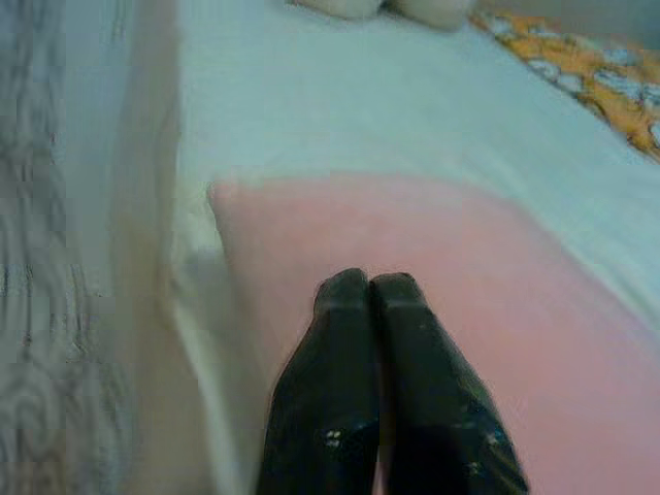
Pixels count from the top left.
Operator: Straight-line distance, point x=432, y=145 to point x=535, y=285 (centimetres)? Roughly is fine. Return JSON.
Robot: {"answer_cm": 41}
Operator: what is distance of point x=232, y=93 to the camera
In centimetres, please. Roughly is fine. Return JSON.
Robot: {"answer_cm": 58}
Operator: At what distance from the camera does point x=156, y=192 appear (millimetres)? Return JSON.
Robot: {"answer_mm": 352}
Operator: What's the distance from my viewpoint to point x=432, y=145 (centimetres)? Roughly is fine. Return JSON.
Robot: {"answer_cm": 61}
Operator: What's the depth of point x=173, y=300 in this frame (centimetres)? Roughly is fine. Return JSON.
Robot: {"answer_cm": 32}
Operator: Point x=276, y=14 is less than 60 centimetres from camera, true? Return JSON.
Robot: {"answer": false}
